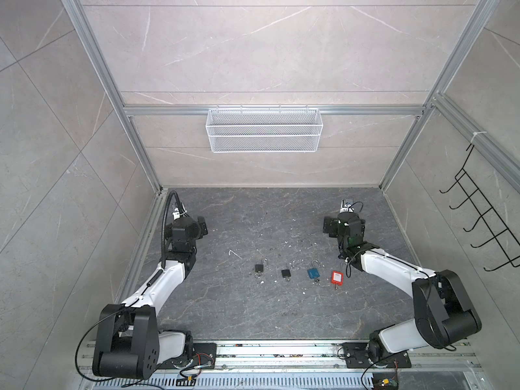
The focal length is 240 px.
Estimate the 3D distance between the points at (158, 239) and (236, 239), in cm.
34.2
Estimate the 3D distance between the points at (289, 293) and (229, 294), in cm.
22.3
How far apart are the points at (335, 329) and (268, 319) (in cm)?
23.0
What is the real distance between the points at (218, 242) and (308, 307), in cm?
44.6
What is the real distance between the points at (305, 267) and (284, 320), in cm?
21.9
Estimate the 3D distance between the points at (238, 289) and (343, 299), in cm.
39.1
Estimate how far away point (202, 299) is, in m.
0.870
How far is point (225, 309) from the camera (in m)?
0.846
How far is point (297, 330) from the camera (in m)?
0.803
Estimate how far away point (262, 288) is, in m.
0.894
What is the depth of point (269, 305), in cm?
85.6
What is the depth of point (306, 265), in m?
0.953
